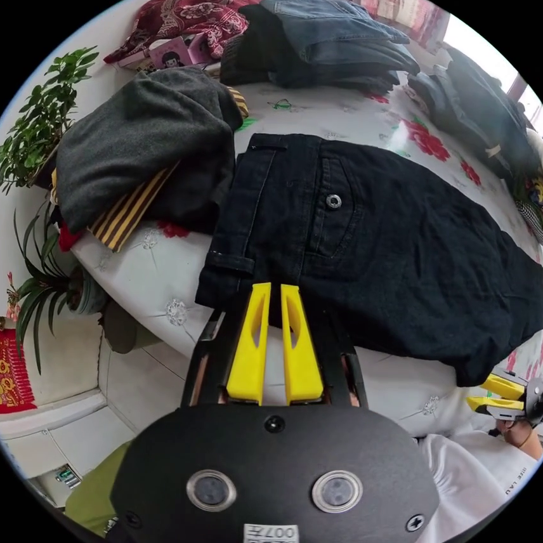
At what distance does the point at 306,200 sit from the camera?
0.519 ft

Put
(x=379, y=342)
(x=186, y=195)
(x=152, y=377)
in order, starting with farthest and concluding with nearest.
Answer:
(x=152, y=377) > (x=186, y=195) > (x=379, y=342)

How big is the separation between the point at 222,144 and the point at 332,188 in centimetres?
12.9

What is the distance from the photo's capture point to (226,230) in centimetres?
15.5

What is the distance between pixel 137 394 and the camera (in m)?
0.83

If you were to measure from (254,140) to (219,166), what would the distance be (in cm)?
5.4

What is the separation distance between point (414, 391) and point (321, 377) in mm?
181

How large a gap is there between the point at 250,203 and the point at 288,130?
0.16 meters

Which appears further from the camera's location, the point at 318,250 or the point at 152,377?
the point at 152,377

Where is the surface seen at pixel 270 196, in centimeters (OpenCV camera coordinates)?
(-0.1, -7.0, 16.0)

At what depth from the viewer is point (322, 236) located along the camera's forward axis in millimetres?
150

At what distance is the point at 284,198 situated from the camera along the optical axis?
6.26 inches

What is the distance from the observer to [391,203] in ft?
0.51

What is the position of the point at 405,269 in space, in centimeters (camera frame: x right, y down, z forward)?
(12.9, -0.4, 14.2)

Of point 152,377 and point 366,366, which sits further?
point 152,377

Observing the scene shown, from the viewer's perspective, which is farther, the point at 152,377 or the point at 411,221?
the point at 152,377

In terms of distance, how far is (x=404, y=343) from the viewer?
11.1 cm

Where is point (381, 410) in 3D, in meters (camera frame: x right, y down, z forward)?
(0.118, 0.148, 0.131)

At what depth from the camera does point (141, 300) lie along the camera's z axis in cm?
17.8

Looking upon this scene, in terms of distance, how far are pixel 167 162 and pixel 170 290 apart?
0.13 metres

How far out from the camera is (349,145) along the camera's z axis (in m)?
0.17

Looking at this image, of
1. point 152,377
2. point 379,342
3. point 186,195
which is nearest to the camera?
point 379,342

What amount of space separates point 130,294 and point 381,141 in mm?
416
